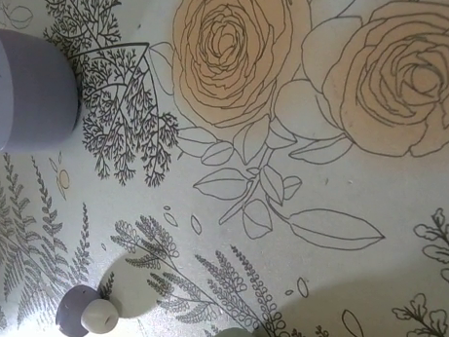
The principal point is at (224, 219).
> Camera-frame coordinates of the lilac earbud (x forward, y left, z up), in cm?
(13.1, 4.7, -3.3)
